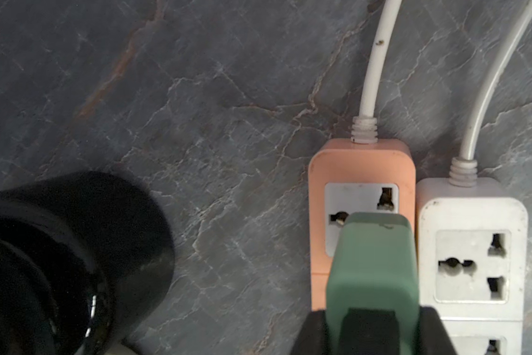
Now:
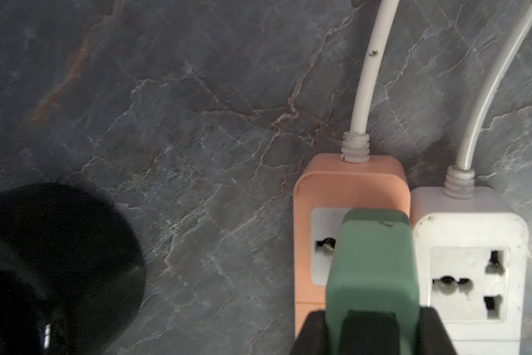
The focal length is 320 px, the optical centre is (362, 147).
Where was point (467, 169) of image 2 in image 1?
[470, 159]
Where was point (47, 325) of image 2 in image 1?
[93, 296]
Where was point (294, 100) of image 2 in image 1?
[314, 96]
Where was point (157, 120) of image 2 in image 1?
[190, 115]
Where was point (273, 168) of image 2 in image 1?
[293, 159]
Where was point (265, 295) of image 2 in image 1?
[283, 279]
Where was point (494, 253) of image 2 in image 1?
[496, 236]
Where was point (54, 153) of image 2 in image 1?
[97, 145]
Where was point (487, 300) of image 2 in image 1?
[490, 281]
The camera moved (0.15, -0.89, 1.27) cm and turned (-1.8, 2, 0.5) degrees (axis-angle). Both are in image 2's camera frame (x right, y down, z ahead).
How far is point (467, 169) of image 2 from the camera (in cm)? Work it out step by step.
Match in image 1: (470, 159)
Lens distortion: small
Corrected for the turn = (470, 159) rotated by (1.8, -2, -0.5) degrees = (458, 148)
Parallax in y = 148 − 169 = -21 px
Pixels from centre = 148 − 147 = 1 px
Depth = (focal length × move down − pixels from centre × move ahead) ÷ parallax = (320 × (-0.89) − 1 × 1.27) ÷ (-21) = (-284.8 − 1.27) ÷ (-21) = -286.07 ÷ (-21) = 13.6 cm
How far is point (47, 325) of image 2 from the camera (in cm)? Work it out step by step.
Match in image 1: (93, 296)
Lens distortion: small, but non-square pixels can throw off triangulation
Depth ≈ 12.3 cm
